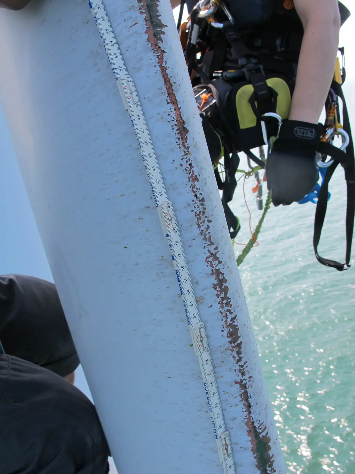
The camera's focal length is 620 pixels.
**The blue plastic part is how far from the camera? Measure in centimeters. No need to be exact.**
Depth: 103 cm.

